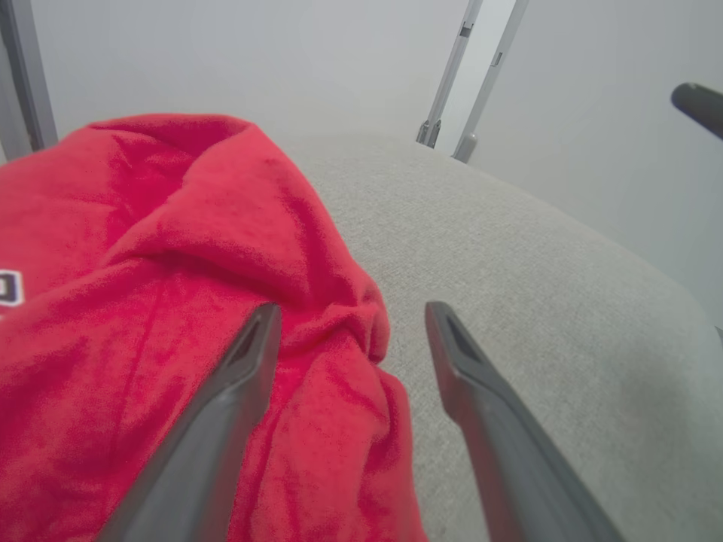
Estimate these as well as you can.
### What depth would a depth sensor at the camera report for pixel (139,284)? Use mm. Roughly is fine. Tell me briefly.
It's roughly 89mm from the lens.

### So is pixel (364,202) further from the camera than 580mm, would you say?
No

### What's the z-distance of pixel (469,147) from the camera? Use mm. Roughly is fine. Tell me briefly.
About 1171mm from the camera.

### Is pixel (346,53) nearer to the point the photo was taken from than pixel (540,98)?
Yes

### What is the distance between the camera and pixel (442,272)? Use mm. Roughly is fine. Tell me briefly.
About 270mm.

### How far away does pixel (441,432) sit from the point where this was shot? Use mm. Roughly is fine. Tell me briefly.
I'd say 165mm.

